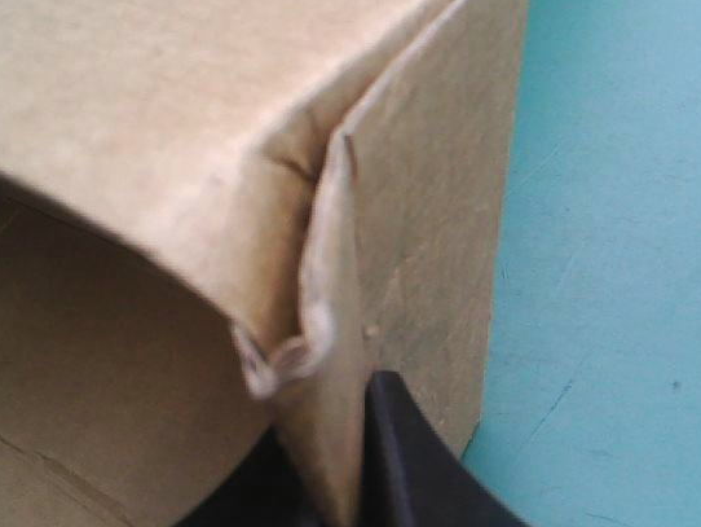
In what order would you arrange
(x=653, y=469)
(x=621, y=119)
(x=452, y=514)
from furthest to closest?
(x=621, y=119)
(x=653, y=469)
(x=452, y=514)

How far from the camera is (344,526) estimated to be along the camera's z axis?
86 mm

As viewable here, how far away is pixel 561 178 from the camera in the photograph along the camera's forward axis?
0.939 feet

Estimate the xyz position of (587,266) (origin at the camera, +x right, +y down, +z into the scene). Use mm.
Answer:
(96, 1, 261)

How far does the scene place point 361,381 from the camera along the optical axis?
0.323 feet

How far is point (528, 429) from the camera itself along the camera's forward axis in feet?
0.767

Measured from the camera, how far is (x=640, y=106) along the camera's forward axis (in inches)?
11.75

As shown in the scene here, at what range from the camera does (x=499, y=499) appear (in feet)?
0.735

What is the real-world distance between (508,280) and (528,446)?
0.067 metres

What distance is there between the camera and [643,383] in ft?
0.767

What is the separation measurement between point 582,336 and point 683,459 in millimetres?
52

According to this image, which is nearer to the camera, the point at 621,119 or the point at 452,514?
the point at 452,514

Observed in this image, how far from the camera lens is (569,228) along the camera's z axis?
10.71 inches

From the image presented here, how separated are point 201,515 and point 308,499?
1.2 cm

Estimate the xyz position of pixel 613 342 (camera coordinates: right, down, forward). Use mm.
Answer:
(99, 30, 244)

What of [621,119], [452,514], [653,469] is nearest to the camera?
[452,514]

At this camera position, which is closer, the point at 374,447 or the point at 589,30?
the point at 374,447

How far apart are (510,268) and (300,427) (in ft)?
0.670

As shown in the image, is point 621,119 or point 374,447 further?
point 621,119

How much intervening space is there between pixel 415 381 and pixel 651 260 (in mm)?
155

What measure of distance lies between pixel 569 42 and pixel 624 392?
0.615 ft

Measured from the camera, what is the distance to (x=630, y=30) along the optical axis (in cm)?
32.6

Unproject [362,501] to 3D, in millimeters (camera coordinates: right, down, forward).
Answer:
(2, 34, 92)
